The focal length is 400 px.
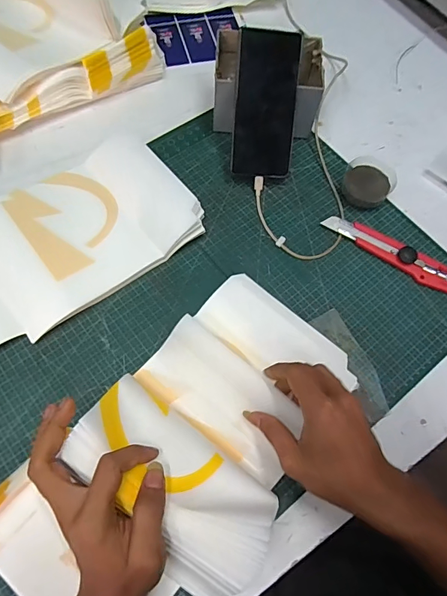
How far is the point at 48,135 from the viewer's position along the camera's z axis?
55.1 cm

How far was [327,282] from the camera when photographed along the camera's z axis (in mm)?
477

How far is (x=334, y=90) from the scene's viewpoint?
24.11 inches

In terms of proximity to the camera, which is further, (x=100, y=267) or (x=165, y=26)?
(x=165, y=26)

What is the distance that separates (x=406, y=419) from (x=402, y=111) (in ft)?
1.51

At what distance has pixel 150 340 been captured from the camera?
1.438 feet

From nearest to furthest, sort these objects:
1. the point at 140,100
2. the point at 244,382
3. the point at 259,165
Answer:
the point at 244,382 < the point at 259,165 < the point at 140,100

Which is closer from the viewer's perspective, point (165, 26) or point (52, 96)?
point (52, 96)

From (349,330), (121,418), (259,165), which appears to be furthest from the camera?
(259,165)

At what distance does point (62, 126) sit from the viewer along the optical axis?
559 mm

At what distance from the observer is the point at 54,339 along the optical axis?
0.43m

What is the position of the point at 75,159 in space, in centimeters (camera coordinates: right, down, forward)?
(-19.5, -18.2, 52.6)

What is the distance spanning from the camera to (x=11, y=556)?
0.35 metres

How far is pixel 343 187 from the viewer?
0.53 meters

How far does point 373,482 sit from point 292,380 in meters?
0.10

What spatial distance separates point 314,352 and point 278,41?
36.1 centimetres

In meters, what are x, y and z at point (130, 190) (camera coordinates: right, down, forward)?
(-0.115, -0.133, 0.495)

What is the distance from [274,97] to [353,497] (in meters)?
0.44

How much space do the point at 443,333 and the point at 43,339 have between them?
0.45 metres

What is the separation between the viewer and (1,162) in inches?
20.61

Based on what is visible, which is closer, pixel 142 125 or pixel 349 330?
pixel 349 330

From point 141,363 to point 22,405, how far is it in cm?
12.4

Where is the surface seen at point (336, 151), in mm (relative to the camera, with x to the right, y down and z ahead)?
(159, -207, 564)
